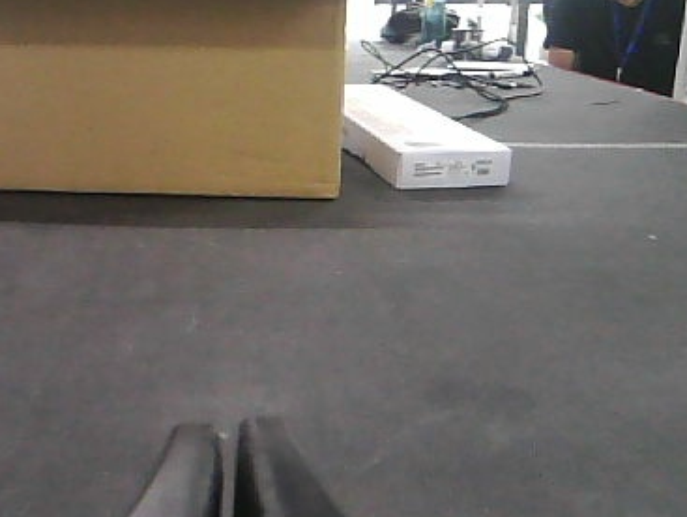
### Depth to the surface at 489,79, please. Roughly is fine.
about 2.06 m

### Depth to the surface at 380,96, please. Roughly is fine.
about 1.45 m

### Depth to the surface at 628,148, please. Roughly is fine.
about 1.38 m

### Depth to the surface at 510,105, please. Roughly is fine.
about 1.73 m

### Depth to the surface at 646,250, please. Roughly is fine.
about 0.90 m

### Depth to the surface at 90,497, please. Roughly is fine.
about 0.45 m

